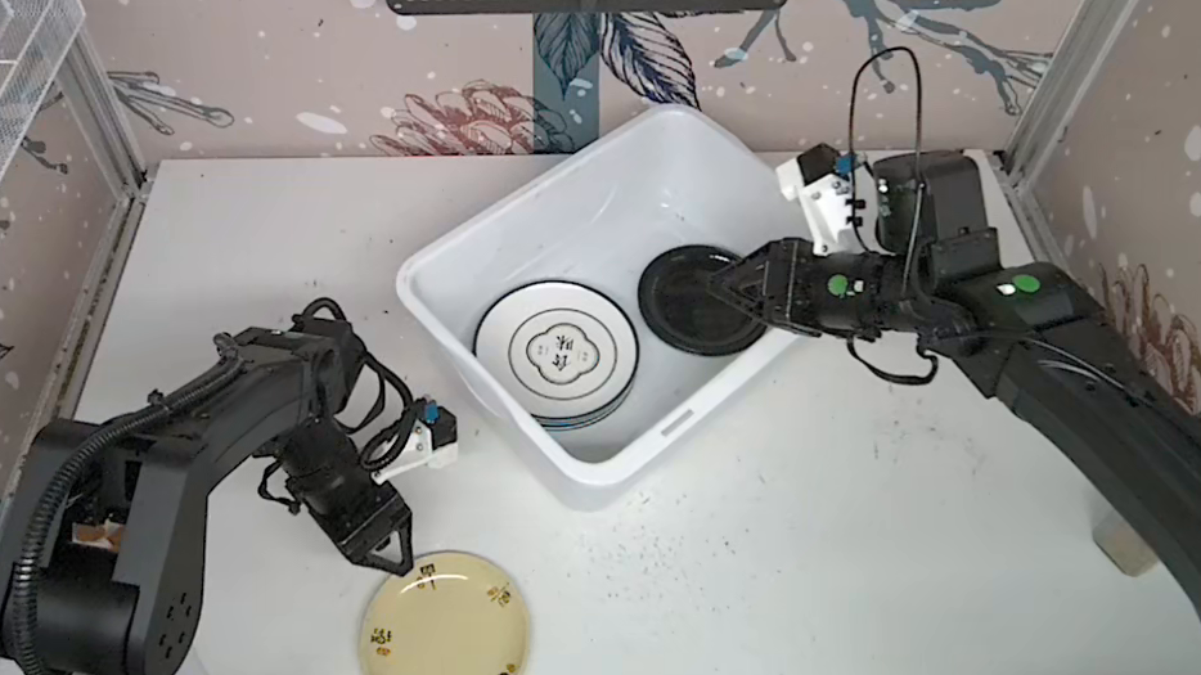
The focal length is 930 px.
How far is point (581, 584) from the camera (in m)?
0.884
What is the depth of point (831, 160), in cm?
73.5
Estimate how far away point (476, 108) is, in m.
1.216
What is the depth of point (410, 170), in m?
1.260
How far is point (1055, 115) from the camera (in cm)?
119.0
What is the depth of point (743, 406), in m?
0.996
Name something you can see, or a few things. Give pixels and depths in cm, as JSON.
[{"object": "white plate black rim", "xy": [563, 349], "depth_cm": 102.5}, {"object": "yellow plate", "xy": [444, 642], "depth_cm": 85.2}, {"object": "white plastic bin", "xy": [660, 183], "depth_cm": 112.7}, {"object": "black corrugated cable hose", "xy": [30, 518], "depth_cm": 44.1}]
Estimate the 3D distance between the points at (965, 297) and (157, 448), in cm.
47.8
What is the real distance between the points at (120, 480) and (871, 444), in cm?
74.2
